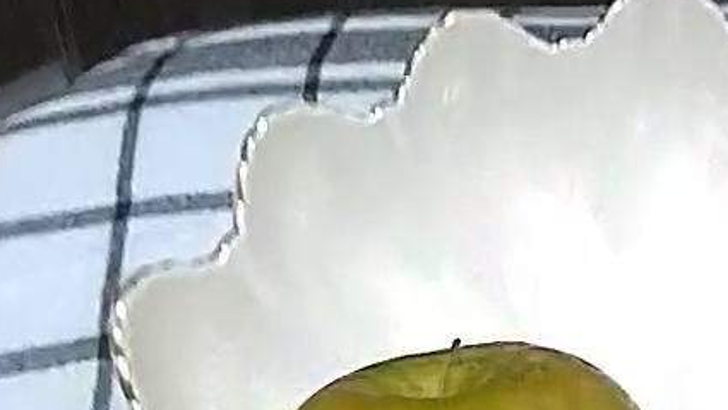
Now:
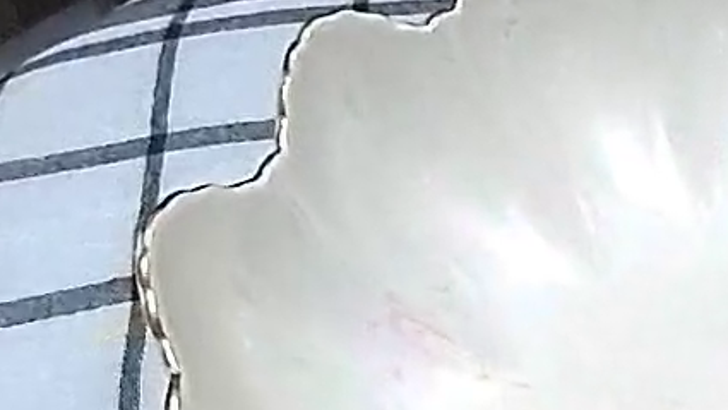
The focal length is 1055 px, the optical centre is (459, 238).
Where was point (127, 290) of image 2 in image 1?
[95, 349]
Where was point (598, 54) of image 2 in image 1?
[529, 139]
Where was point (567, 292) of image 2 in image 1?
hidden
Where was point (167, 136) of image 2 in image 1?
[131, 204]
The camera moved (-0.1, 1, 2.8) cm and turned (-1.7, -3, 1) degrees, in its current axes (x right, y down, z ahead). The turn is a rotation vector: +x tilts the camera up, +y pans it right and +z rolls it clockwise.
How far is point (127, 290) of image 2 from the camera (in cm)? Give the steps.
Match in image 1: (95, 349)
Lens distortion: too large to triangulate
Depth by eye ~ 27.5 cm
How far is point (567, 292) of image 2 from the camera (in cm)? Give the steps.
Match in image 1: hidden, so can't triangulate
Depth by eye ~ 26.4 cm
